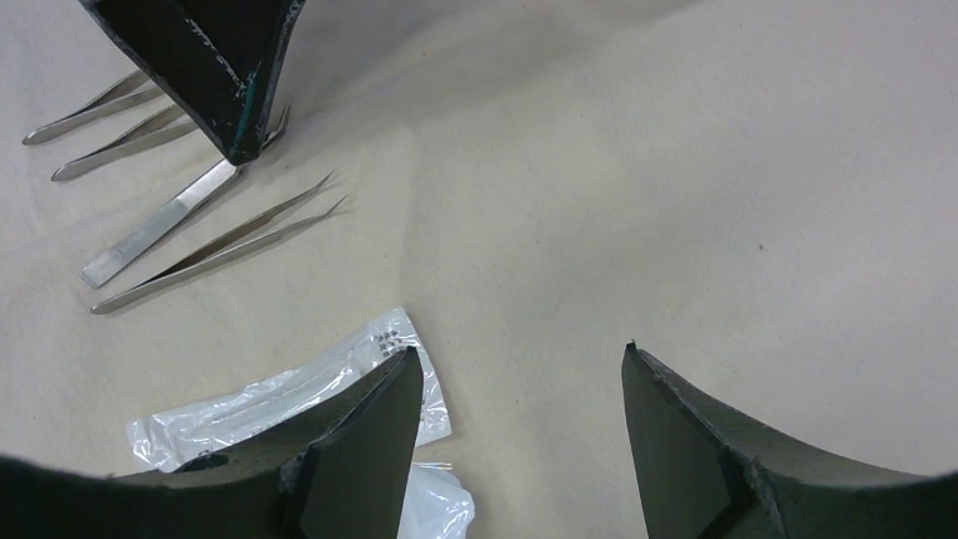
Query: Which way should I jog the tool to line it up with the thin metal instrument at (157, 131), left or right?
Result: left
Query: fingers to the steel at (127, 93) how far
Use inches.
Result: 9.5 inches
Query: How far forward of the tool tip is the thin metal instrument at (157, 131), along the tool axis (inches)?
Result: 5.4 inches
